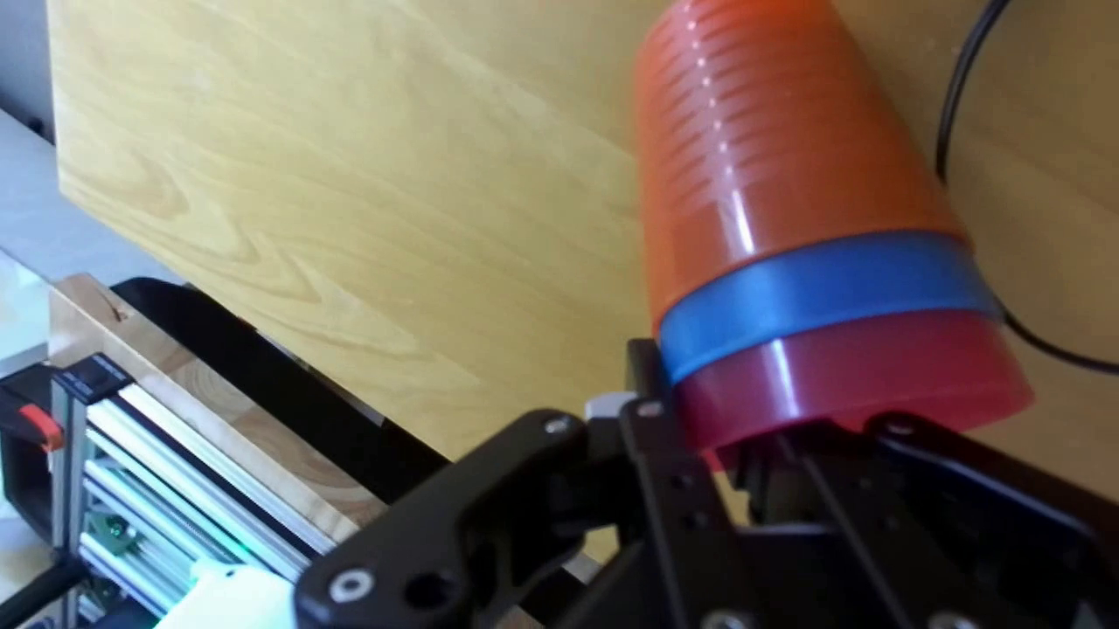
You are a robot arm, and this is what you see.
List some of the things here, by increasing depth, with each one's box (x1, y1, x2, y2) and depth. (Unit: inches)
- black cable: [935, 0, 1119, 376], 7.1 in
- wooden board: [50, 0, 1119, 495], 10.9 in
- wooden board: [48, 275, 385, 542], 19.8 in

